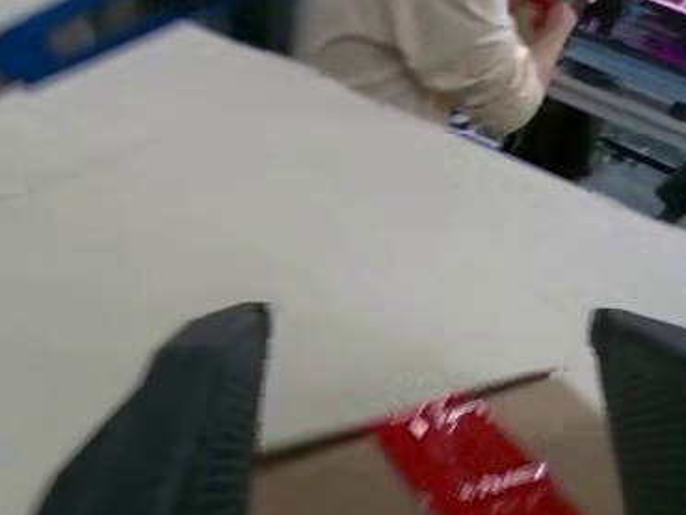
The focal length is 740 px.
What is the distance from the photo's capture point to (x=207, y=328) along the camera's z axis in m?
0.087

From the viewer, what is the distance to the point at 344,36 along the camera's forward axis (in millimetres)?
918

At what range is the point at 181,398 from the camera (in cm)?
7.1

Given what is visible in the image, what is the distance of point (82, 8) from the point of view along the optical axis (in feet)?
0.521

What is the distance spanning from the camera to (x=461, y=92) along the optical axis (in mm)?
922

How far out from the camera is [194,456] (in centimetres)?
6.6

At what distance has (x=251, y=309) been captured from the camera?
0.099 m

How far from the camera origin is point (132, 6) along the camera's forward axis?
15.9cm
